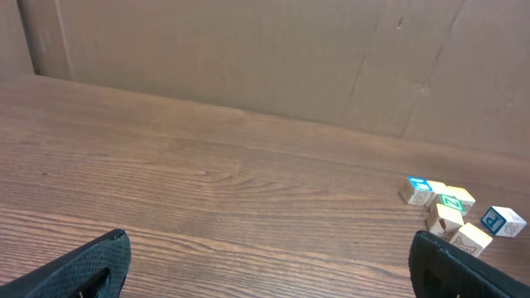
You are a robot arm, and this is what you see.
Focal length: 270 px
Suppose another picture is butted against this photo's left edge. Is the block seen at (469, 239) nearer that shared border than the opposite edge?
No.
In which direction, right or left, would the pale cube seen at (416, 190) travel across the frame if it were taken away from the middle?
Right.
